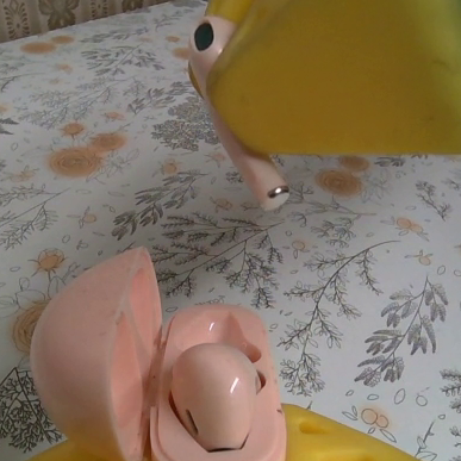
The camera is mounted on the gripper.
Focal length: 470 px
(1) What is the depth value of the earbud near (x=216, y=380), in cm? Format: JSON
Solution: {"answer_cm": 6.4}
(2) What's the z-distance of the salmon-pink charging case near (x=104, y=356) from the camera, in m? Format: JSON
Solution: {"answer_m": 0.061}
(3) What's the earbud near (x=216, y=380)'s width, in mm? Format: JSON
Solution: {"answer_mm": 12}
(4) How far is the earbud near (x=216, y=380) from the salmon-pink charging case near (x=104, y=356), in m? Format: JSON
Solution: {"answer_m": 0.016}
